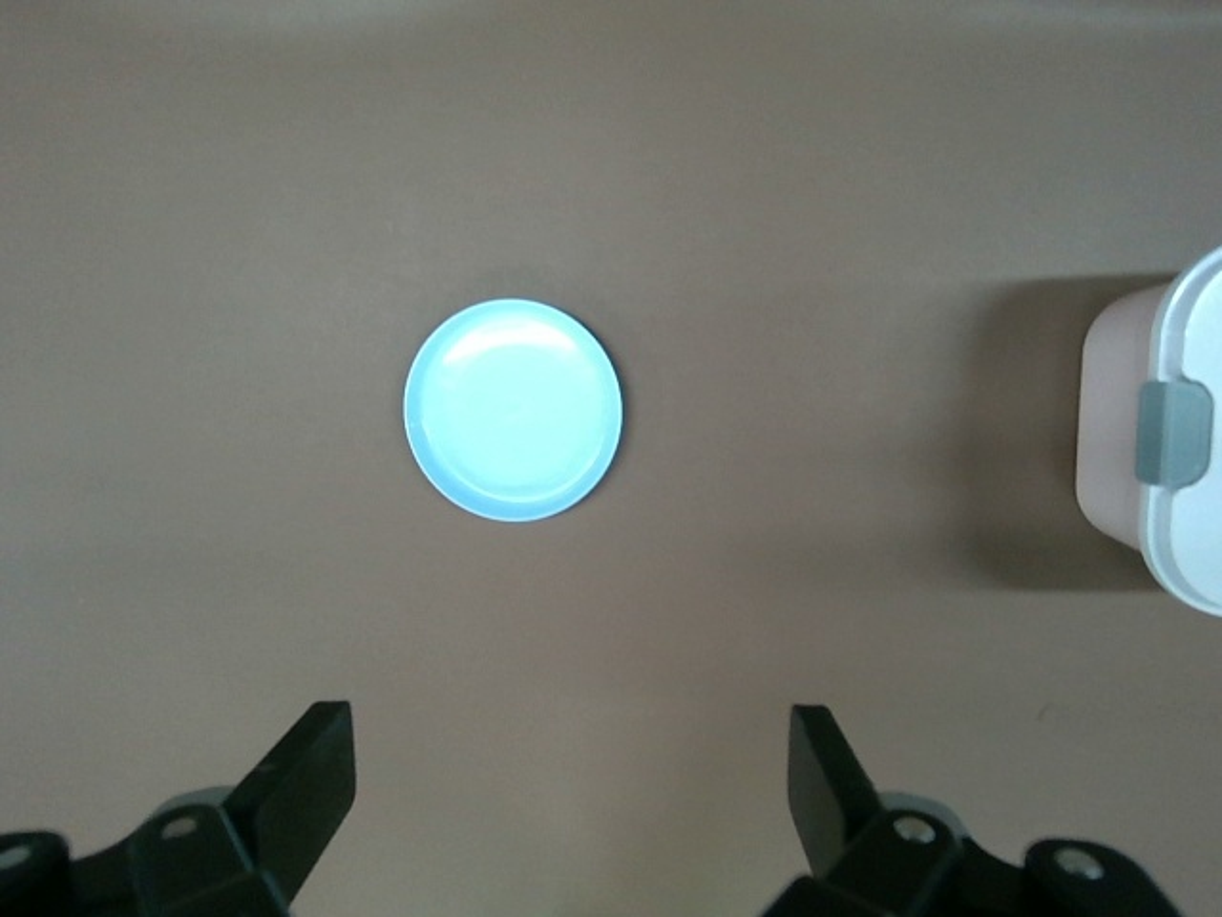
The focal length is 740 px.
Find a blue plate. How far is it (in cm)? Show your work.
Pixel: (510, 409)
Opposite edges: (513, 298), (513, 522)
Span in pixels = 522 - 298 = 224 px
True span ≈ 18.7 cm
Distance from the camera = focal length · true span / span in pixels = 740 · 18.7 / 224 = 61.8 cm
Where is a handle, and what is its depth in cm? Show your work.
Pixel: (1167, 478)
Opposite edges: (1170, 490), (1177, 379)
Span in pixels = √((1177 - 1170)² + (490 - 379)²) = 111 px
True span ≈ 6.8 cm
Distance from the camera = focal length · true span / span in pixels = 740 · 6.8 / 111 = 45.3 cm
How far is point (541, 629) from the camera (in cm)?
66.0
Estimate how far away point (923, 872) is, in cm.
9.6
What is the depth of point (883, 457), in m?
0.617
